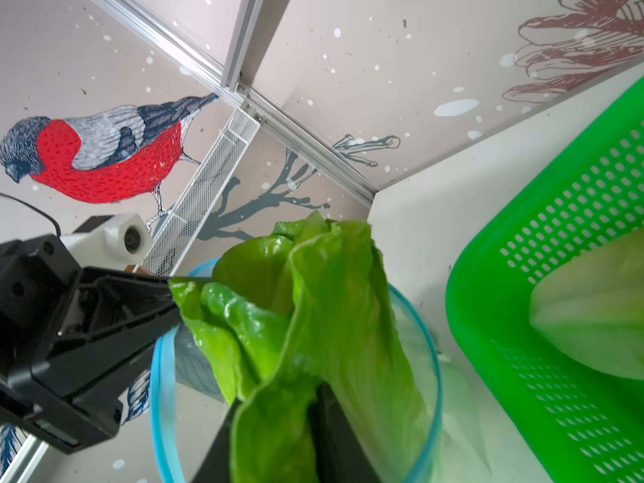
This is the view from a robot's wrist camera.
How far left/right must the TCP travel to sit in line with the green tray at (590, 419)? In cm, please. right 18.6 cm
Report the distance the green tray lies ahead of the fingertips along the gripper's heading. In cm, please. 4.1 cm
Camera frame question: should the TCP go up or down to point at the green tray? down
